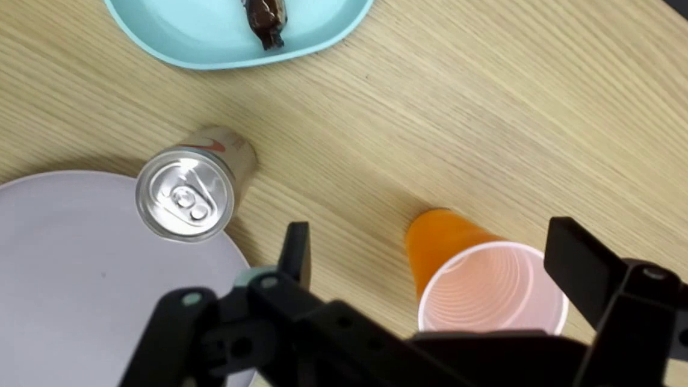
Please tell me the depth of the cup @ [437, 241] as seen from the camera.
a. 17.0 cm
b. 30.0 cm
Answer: b
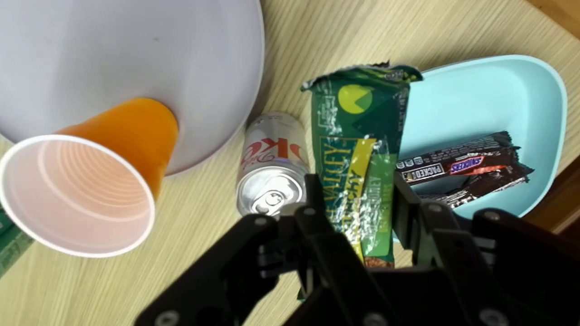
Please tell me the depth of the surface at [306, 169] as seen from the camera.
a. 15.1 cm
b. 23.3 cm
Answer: b
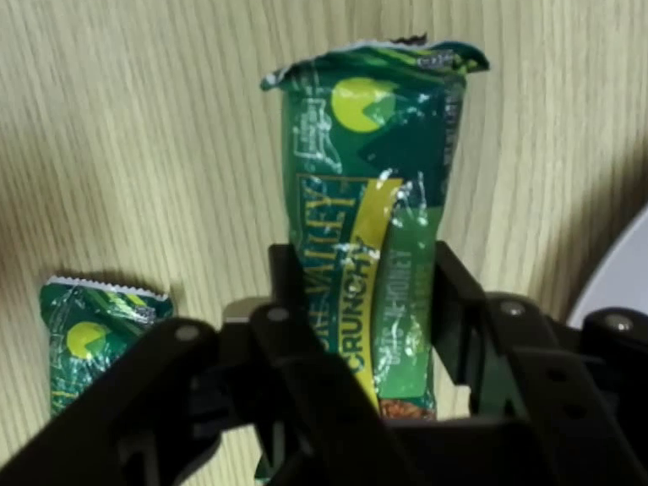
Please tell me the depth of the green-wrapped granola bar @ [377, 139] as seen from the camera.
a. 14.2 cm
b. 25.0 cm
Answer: a
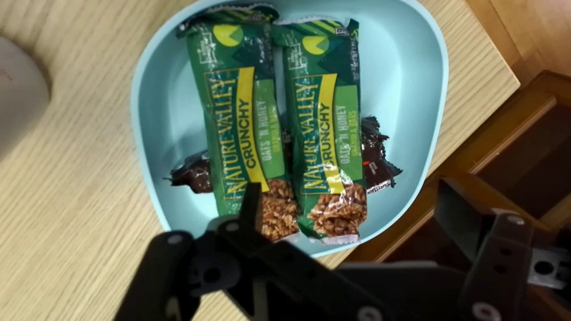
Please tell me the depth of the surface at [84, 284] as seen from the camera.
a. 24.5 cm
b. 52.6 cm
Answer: a
